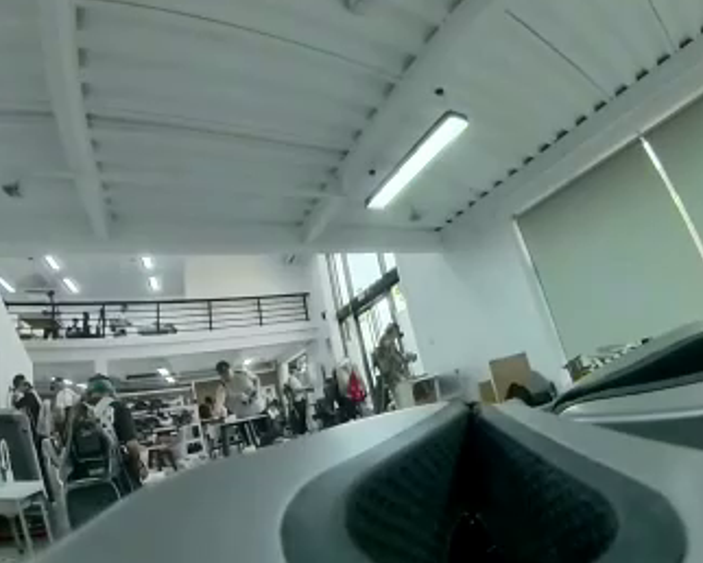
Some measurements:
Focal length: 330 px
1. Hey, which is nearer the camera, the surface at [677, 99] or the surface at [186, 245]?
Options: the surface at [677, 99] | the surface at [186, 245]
the surface at [677, 99]
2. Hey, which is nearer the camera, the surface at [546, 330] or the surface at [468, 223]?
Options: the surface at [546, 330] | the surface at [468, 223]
the surface at [546, 330]
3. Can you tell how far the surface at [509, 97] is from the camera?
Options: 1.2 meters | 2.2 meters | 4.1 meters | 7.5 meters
2.2 meters
